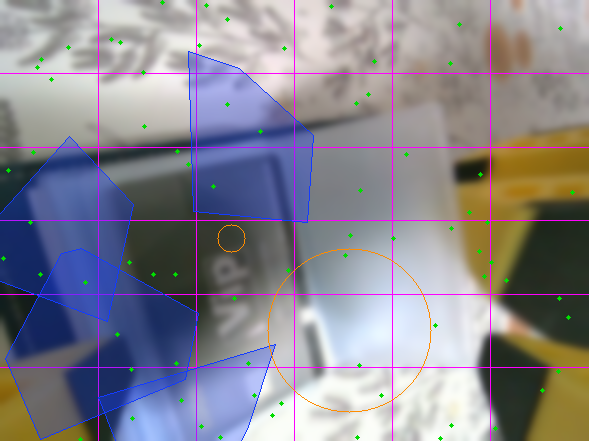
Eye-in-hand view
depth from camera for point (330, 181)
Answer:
Around 5 inches.
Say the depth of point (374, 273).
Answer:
Around 5 inches.
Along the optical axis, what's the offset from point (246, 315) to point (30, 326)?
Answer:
Around -1 inch.
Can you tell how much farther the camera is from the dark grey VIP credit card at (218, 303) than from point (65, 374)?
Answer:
Around 2 inches.
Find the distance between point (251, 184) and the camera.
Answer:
Around 5 inches.
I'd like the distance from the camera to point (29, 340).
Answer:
Around 4 inches.
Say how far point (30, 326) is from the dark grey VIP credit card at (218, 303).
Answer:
Around 2 inches.
